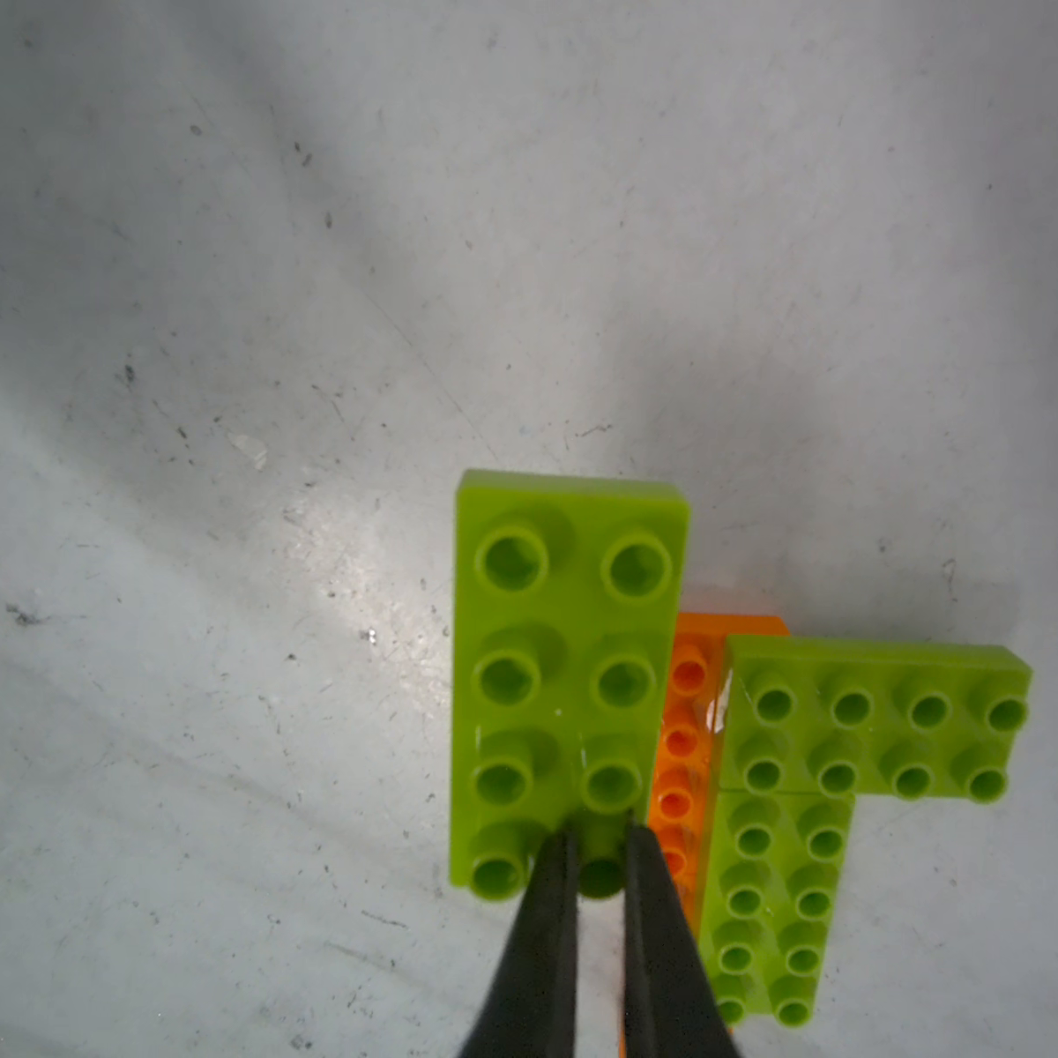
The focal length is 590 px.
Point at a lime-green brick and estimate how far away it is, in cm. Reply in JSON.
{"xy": [563, 632], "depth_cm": 8.7}
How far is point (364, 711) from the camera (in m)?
0.148
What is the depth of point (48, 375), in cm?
12.5
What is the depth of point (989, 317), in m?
0.125
